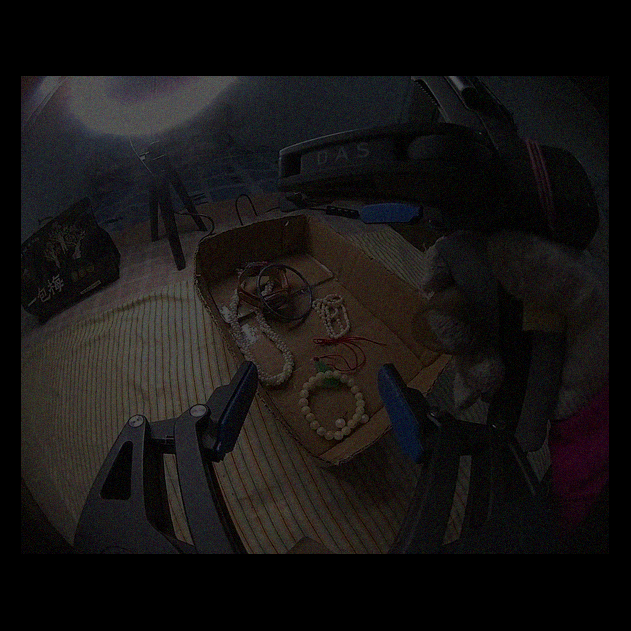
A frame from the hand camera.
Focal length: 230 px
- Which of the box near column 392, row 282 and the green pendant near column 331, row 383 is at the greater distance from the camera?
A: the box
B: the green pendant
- A
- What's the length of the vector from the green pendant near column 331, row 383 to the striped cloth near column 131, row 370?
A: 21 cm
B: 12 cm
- A
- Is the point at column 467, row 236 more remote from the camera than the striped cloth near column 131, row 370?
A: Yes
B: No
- B
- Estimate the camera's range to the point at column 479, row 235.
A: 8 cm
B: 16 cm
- A
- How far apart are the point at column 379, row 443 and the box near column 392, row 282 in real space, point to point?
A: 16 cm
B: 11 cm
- A
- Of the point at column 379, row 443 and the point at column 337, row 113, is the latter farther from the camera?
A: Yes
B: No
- A
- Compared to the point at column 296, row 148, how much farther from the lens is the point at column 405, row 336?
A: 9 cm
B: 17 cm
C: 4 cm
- B
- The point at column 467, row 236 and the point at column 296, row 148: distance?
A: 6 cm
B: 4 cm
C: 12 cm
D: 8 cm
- D
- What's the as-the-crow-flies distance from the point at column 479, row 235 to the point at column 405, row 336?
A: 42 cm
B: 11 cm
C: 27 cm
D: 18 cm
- D
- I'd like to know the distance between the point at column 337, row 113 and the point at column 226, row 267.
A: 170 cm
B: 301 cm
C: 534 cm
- A
